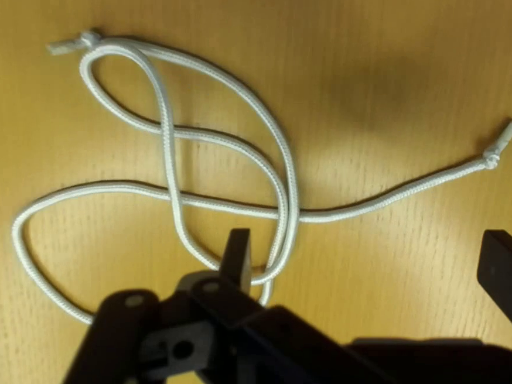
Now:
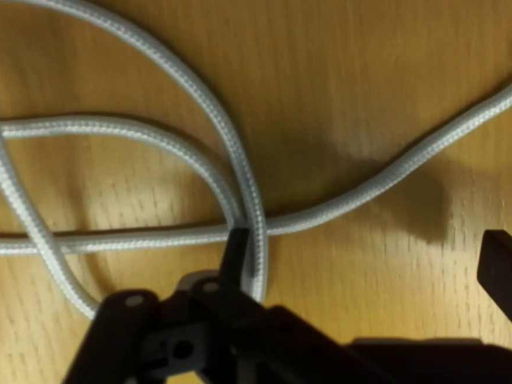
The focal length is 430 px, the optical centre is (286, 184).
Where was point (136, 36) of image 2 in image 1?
[251, 96]
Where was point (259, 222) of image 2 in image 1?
[294, 212]
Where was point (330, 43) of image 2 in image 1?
[357, 120]
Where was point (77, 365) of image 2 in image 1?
on the gripper
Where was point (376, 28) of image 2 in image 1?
[386, 117]
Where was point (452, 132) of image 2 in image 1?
[418, 185]
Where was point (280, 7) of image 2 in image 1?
[333, 95]
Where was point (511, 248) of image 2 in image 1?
on the gripper
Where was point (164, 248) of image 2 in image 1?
[236, 214]
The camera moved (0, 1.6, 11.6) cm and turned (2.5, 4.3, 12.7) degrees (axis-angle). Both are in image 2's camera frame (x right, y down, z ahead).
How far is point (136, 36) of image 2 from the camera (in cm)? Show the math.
Match in image 1: (251, 96)
Lens distortion: small
Without the rotation = (251, 96) rotated by (-2.5, -4.3, -12.7) degrees = (202, 128)
Parallax in y = 128 − 36 = 92 px
Pixels from centre = 128 − 184 = -56 px
Depth = (focal length × move down − pixels from centre × move ahead) / parallax = (430 × 1.6 − (-56) × 11.6) / 92 = (688 − (-649.6)) / 92 = 1337.6 / 92 = 14.5 cm
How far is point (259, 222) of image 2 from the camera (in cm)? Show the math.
Match in image 1: (294, 212)
Lens distortion: small
Without the rotation = (294, 212) rotated by (-2.5, -4.3, -12.7) degrees = (270, 232)
Parallax in x = 270 − 259 = 11 px
Pixels from centre = 270 − 286 = -16 px
Depth = (focal length × move right − pixels from centre × move ahead) / parallax = (430 × 0 − (-16) × 11.6) / 11 = (0 − (-185.6)) / 11 = 185.6 / 11 = 16.9 cm
